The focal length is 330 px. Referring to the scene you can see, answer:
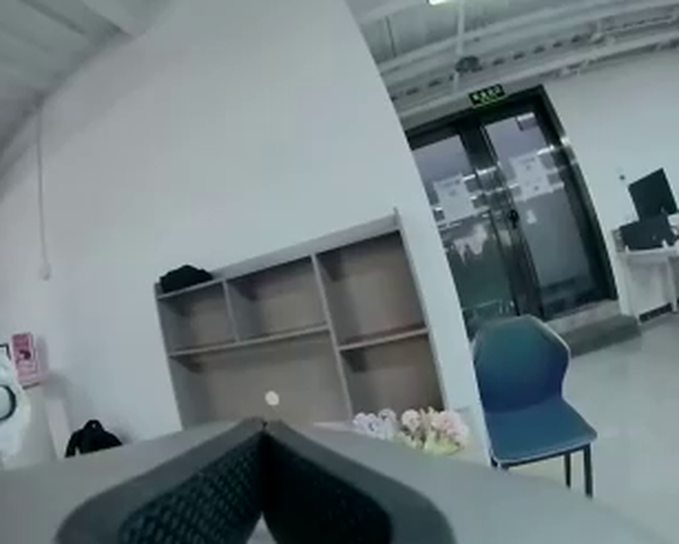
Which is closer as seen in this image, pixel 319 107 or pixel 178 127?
pixel 319 107

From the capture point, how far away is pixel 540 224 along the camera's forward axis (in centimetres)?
343.3

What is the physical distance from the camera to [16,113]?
1542mm

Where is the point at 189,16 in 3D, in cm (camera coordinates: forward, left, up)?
(121.6, 66.7, 123.5)

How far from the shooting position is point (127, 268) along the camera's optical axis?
1278 mm

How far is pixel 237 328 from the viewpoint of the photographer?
1.015 metres

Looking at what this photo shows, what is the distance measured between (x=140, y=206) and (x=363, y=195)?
3.183ft

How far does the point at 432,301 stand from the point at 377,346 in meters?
0.215

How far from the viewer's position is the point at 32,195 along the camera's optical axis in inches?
59.51

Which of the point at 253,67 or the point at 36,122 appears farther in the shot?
the point at 36,122

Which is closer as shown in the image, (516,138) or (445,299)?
(445,299)

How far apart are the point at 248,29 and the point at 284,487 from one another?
153.1cm

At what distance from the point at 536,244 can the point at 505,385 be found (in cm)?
252.5

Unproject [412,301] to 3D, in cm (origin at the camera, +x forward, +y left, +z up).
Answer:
(101.4, -22.0, -9.0)

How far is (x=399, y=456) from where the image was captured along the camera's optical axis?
0.092 m

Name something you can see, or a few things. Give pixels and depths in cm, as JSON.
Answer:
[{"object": "blue chair", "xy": [536, 374], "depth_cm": 143.5}]

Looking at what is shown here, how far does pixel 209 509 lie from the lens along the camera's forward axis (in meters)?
0.075

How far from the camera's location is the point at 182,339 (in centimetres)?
115.1
